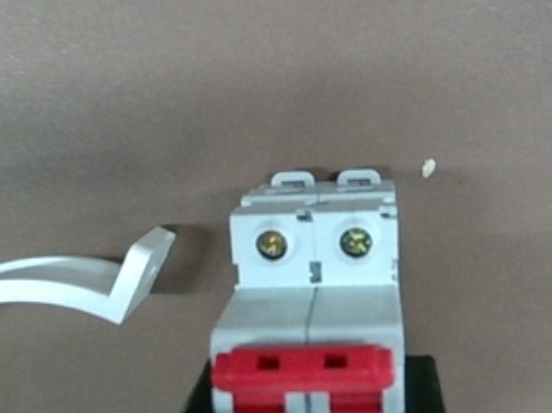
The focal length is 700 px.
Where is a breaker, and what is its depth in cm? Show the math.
Pixel: (308, 343)
Edges: (211, 360), (403, 355)
Span in pixels = √((403 − 211)² + (360 − 355)²) = 192 px
True span ≈ 3.5 cm
Distance = focal length × true span / span in pixels = 700 × 3.5 / 192 = 12.8 cm
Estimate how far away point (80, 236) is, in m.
0.195
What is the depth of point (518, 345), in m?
0.194
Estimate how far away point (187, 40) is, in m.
0.185
